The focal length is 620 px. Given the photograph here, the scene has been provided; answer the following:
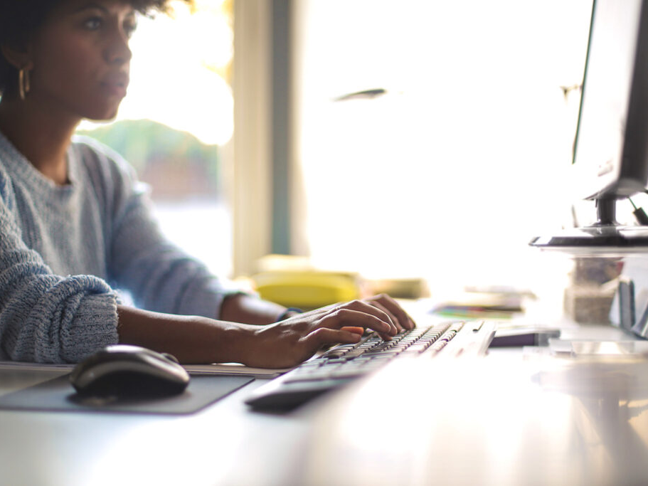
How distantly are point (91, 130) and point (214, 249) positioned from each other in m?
0.74

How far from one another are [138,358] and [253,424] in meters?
0.14

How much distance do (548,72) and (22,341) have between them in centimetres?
193

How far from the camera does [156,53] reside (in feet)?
8.57

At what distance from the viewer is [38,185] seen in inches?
44.8

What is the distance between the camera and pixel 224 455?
0.46 metres

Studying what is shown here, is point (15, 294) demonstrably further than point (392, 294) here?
No

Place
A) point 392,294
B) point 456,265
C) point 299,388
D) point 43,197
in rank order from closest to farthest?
point 299,388 < point 43,197 < point 392,294 < point 456,265

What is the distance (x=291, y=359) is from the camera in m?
0.75

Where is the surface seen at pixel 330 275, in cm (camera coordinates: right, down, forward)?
(2, 10, 193)

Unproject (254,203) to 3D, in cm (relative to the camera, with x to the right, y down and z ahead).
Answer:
(-32, -18, 287)

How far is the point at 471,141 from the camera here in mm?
2390

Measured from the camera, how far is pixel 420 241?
8.27 feet

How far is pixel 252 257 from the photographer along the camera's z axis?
9.44 feet

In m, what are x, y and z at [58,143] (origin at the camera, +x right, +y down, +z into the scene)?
(-0.53, -0.20, 1.24)

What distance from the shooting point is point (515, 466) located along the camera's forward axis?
0.36m

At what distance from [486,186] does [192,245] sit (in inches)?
52.0

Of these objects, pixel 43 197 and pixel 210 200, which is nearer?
pixel 43 197

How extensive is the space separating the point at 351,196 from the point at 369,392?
7.35 feet

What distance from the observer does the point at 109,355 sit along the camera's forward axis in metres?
0.59

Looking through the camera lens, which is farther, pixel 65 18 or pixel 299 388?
pixel 65 18

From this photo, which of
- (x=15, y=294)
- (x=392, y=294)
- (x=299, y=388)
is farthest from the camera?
(x=392, y=294)

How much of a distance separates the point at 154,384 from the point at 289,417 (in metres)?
0.16
